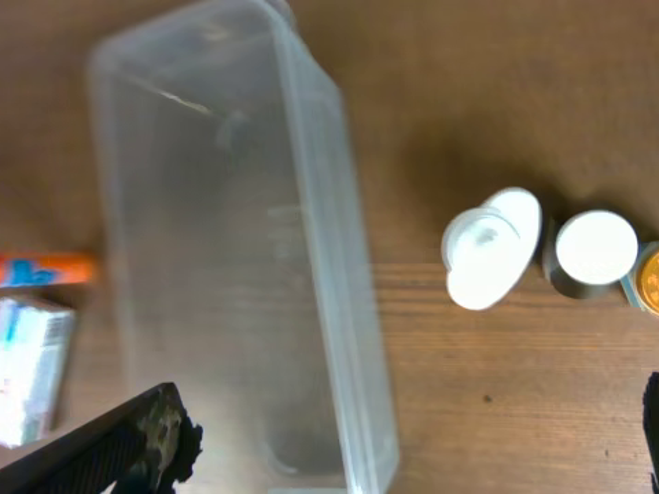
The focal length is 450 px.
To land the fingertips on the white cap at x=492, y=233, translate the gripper 36 mm right, 4 mm up and 85 mm forward.
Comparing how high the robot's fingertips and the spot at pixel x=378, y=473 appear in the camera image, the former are higher.
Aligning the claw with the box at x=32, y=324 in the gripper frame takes 312 mm left and 146 mm down.
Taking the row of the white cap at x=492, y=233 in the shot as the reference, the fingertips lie below it.
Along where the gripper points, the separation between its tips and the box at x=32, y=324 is 240 mm.
